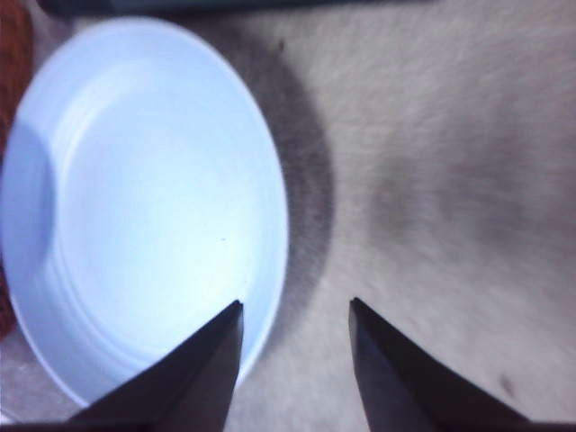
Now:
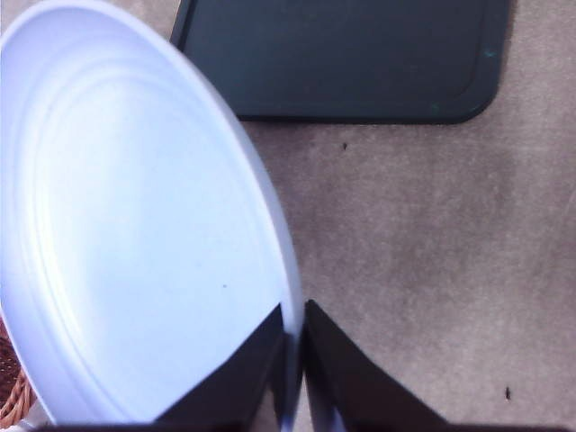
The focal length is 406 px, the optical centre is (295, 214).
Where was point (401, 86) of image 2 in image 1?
out of view
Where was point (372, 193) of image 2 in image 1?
[321, 111]
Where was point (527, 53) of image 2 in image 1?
out of view
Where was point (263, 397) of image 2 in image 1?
on the gripper
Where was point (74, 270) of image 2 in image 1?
out of view
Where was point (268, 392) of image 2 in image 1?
on the gripper
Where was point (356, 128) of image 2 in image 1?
[297, 15]
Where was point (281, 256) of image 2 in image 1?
moved
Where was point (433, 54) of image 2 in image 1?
out of view
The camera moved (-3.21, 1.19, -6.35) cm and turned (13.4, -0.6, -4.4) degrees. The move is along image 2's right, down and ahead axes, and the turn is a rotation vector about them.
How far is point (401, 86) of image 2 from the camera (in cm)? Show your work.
In image 1: out of view, so can't triangulate
Depth by eye ≈ 25.4 cm
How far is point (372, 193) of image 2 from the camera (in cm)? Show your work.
In image 1: (321, 111)
Lens distortion: small
Corrected for the turn = (321, 111) rotated by (-13.4, 0.6, 4.4) degrees = (328, 210)
Disparity in x = 328 − 372 = -44 px
Pixels from centre = 328 − 295 = 33 px
Depth = (focal length × move right − pixels from centre × move ahead) ÷ disparity = (406 × (-3.21) − 33 × (-6.35)) ÷ (-44) = (-1303.26 − (-209.55)) ÷ (-44) = -1093.71 ÷ (-44) = 24.9 cm
